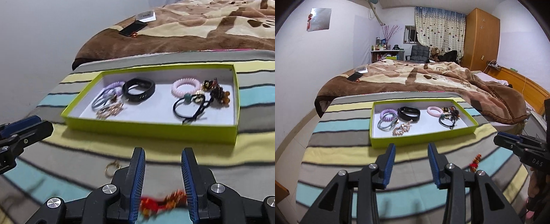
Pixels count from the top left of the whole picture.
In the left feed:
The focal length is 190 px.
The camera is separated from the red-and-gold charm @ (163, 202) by 18 cm.
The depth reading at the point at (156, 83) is 35 cm.
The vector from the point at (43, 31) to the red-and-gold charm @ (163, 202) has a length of 162 cm.
